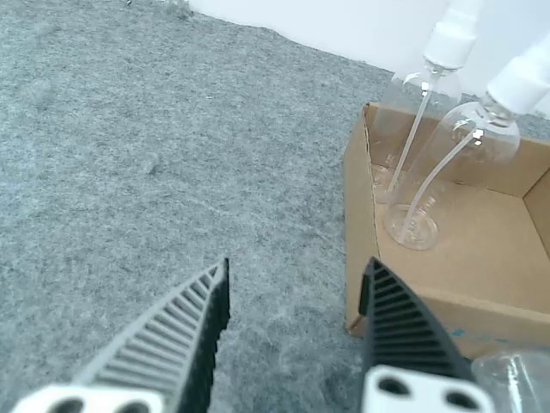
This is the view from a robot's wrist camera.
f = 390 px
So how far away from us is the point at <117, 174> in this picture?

Somewhere near 31.0cm.

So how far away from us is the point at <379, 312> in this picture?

Somewhere near 10.5cm.

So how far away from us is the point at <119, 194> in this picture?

Somewhere near 29.7cm.

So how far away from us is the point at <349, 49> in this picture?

Somewhere near 52.6cm.

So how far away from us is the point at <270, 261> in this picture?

Somewhere near 28.2cm.

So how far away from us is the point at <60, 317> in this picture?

Somewhere near 23.6cm.

